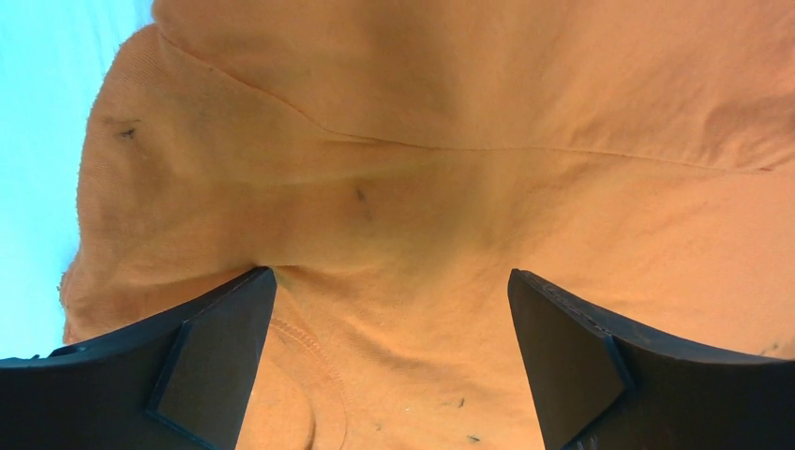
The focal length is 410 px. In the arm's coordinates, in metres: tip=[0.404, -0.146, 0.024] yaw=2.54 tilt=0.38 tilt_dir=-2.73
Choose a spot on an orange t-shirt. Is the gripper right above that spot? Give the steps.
Orange t-shirt: at (396, 149)
Going straight down, the gripper lands at: (384, 261)
Offset right in the picture: about 0.005 m
Offset up in the picture: about 0.045 m
Picture right, in the arm's axes = (cos(yaw), sin(yaw)) = (cos(2.54), sin(2.54)) = (-0.824, 0.566)
Picture up, in the arm's axes = (-sin(yaw), cos(yaw)) = (-0.566, -0.824)
Move = offset right * picture right + offset up * picture up = 0.005 * (-0.824, 0.566) + 0.045 * (-0.566, -0.824) = (-0.030, -0.034) m
New position = tip + move = (0.404, -0.146) + (-0.030, -0.034) = (0.374, -0.180) m
Length of the move = sqrt((-0.030)^2 + (-0.034)^2) = 0.045 m
Lined up (within 0.02 m)? 0.045 >= 0.02, so no
